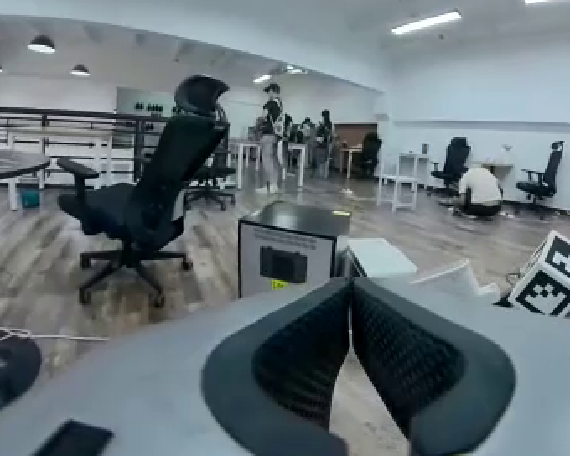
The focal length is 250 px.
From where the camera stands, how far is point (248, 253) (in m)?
1.106

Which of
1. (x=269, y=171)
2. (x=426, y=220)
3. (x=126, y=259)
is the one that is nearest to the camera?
(x=126, y=259)

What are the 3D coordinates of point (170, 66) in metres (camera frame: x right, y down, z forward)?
(-2.416, -2.977, 4.266)

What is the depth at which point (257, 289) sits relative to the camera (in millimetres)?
1148

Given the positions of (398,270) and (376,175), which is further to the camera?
(376,175)

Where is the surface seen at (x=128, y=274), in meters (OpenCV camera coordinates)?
(-0.905, 0.297, 1.466)

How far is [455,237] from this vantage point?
7.005 ft

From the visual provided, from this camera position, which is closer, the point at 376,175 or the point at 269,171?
the point at 269,171

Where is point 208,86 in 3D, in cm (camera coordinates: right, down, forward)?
(-34.9, -57.6, 97.2)

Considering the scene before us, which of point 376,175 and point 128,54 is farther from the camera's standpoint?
point 376,175

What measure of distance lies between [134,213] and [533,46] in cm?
524.3

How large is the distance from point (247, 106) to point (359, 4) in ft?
9.541

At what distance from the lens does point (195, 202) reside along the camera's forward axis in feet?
9.864

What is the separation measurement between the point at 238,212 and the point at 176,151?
1777 mm

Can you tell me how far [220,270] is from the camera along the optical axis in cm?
162.2

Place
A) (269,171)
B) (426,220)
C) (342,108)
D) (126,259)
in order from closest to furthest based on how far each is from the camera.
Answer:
(126,259) → (426,220) → (269,171) → (342,108)

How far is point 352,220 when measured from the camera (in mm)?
2675

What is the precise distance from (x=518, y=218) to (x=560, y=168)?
4.088ft

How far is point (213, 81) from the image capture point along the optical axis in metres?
0.970

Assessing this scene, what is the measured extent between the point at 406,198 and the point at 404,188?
3.412ft

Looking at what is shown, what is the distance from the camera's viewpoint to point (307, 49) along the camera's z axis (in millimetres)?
3571

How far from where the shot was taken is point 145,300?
126.6 centimetres

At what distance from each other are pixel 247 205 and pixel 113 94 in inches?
139.91
